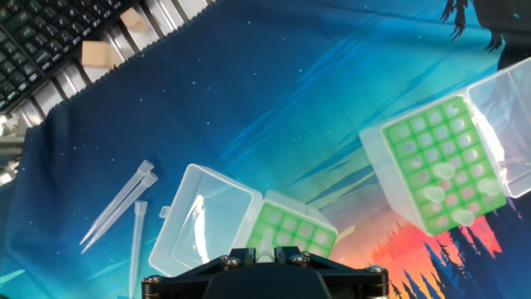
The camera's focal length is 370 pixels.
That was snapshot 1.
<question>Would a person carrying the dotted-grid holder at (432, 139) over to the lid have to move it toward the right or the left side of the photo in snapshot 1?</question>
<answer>left</answer>
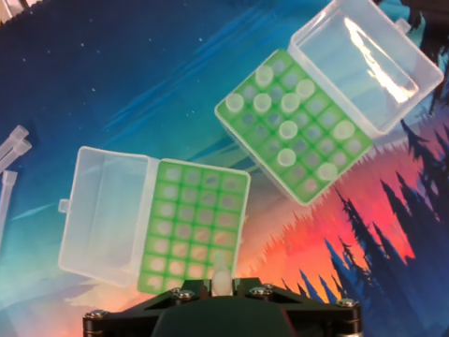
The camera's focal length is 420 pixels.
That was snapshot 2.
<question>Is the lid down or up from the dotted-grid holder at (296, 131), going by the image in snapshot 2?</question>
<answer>down</answer>
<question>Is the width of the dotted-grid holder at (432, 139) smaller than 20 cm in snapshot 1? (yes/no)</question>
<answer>yes</answer>
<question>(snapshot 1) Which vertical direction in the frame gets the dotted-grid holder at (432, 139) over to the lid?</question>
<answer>down</answer>
